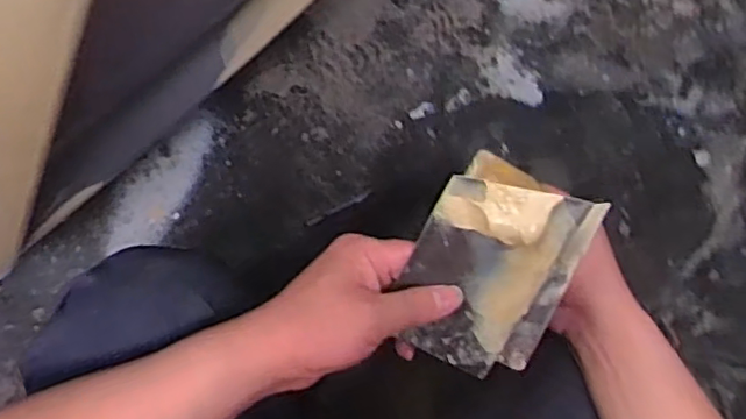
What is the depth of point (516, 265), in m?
0.39
